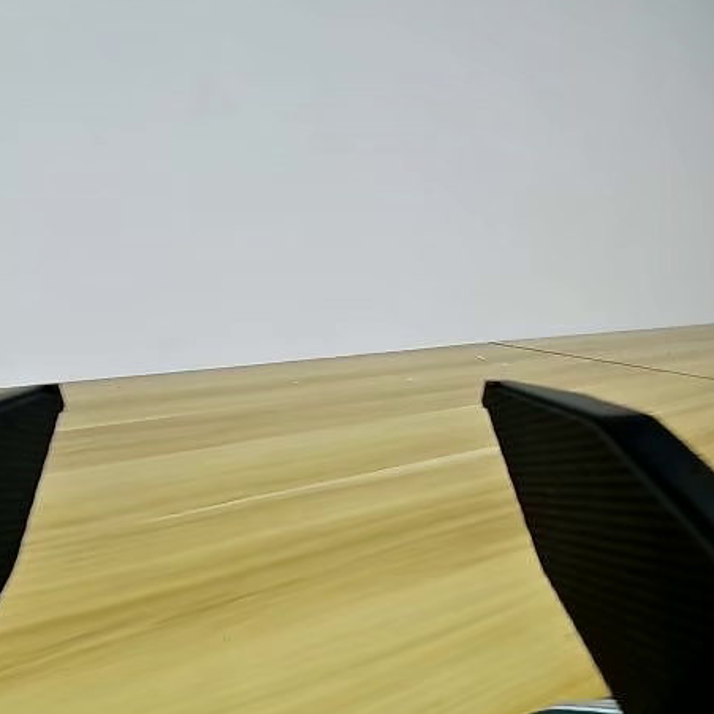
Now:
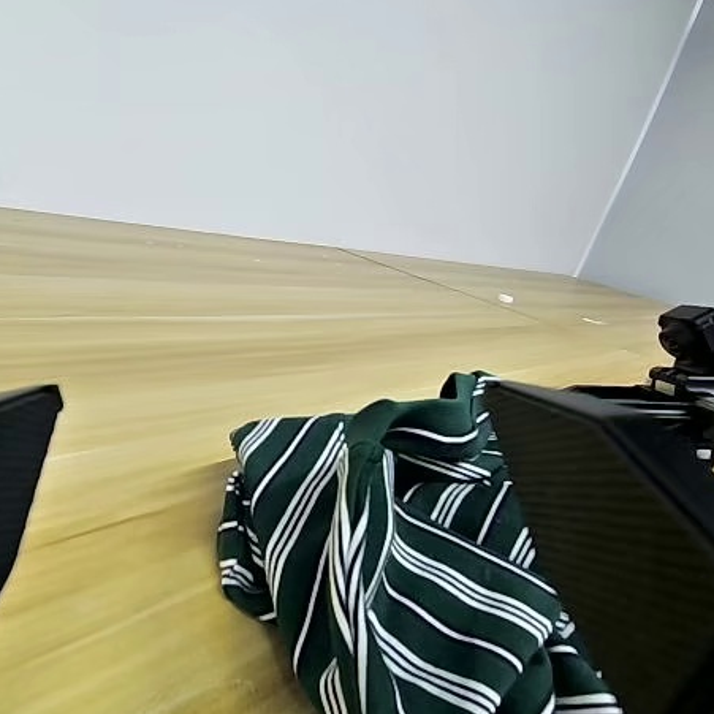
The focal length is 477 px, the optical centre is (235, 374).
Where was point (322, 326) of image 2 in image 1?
hidden
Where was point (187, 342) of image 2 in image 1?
[367, 517]
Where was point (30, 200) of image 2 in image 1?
[175, 366]
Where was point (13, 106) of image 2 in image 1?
[154, 291]
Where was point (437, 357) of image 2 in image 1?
hidden
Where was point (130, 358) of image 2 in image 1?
[309, 556]
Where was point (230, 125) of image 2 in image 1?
[351, 254]
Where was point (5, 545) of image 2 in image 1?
on the gripper
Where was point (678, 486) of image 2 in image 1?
on the gripper
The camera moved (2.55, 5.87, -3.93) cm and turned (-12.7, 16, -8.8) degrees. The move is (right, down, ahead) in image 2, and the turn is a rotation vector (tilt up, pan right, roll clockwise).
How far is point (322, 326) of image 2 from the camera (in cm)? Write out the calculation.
Same point in image 1: hidden, so can't triangulate
Depth ≈ 54.5 cm
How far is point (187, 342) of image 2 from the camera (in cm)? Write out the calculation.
Same point in image 1: (367, 517)
Lens distortion: small
Without the rotation = (367, 517) rotated by (12.7, -16, 8.8) degrees = (214, 412)
Disparity in y = 412 - 342 = 70 px
Pixels from centre = 412 - 374 = 38 px
Depth = (focal length · move down - pixels from centre · move ahead) / disparity = (477 · 5.87 - 38 · (-3.93)) / 70 = (2799.99 - (-149.34)) / 70 = 2949.33 / 70 = 42.1 cm
